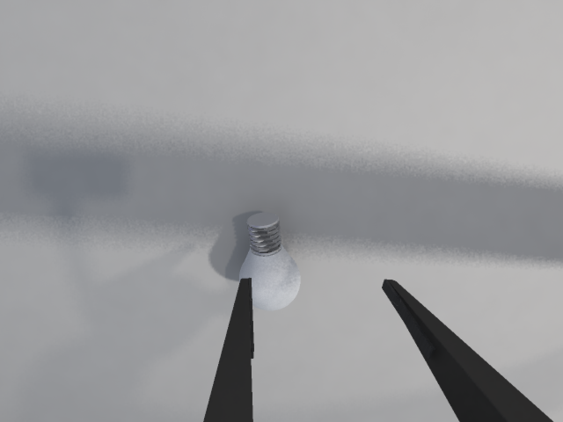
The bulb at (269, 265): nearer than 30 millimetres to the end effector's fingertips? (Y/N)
N.
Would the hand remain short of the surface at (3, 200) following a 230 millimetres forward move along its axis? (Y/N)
N.
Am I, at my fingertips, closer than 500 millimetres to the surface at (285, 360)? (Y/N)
Y.
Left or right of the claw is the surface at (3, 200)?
left
